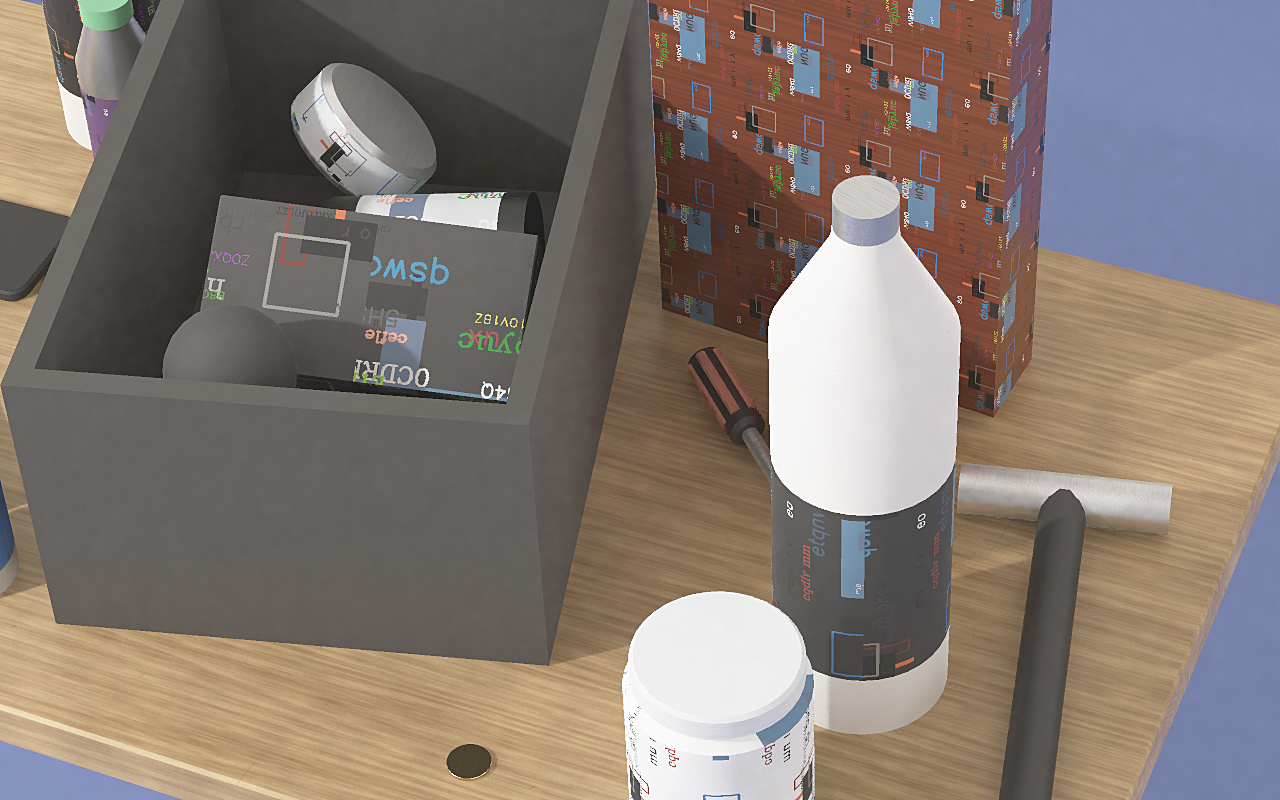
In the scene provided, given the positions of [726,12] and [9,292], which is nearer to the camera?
[726,12]

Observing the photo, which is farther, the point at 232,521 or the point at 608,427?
the point at 608,427

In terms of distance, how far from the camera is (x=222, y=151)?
193.2 centimetres

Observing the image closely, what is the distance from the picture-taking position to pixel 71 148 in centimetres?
201.0

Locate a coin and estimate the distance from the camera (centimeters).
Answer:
[469, 762], 164.4 centimeters

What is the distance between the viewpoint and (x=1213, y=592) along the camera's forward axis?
171.2 centimetres

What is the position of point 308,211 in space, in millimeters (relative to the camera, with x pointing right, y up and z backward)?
(-171, 97, -1712)

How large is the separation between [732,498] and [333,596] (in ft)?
0.754

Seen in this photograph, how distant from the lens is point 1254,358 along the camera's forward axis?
1.837 metres

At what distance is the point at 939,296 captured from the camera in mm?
1507

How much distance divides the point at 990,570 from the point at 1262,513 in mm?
1246

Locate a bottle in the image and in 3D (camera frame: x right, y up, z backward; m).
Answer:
(865, 466), at (0.103, -0.030, -1.521)

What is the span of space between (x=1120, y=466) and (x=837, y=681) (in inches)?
9.62

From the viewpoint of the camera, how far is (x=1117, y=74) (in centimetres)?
337.6

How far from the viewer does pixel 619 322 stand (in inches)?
72.91

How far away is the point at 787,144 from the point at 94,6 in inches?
16.36

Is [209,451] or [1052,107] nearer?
[209,451]

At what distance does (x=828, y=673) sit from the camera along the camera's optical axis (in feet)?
5.330

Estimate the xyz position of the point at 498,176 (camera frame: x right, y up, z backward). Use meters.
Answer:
(-0.083, 0.132, -1.956)
